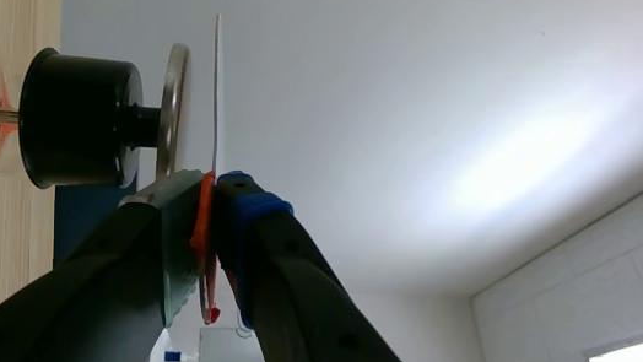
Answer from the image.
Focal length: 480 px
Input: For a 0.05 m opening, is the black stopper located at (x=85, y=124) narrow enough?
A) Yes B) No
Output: A)
